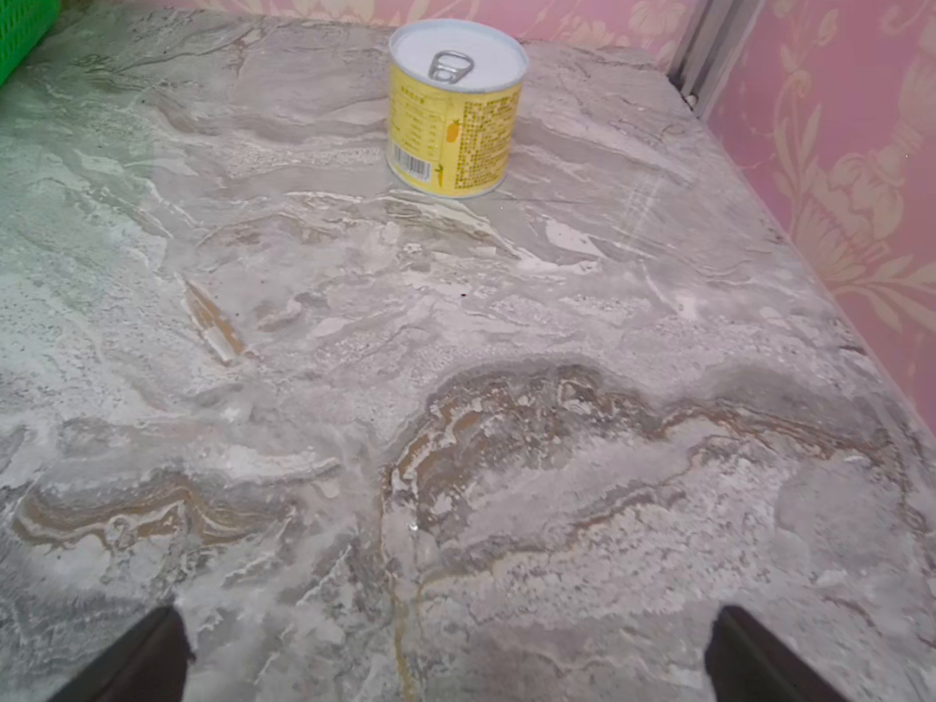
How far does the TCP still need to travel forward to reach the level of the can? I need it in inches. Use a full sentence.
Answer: Along where the gripper points, the separation between its tips and the can is 9.0 inches.
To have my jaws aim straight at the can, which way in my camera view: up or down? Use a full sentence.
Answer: To be aimed dead at the can, I should move in my camera view up.
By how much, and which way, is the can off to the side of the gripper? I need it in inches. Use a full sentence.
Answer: The off-center distance of the can from the gripper centerline is 0.3 inches right.
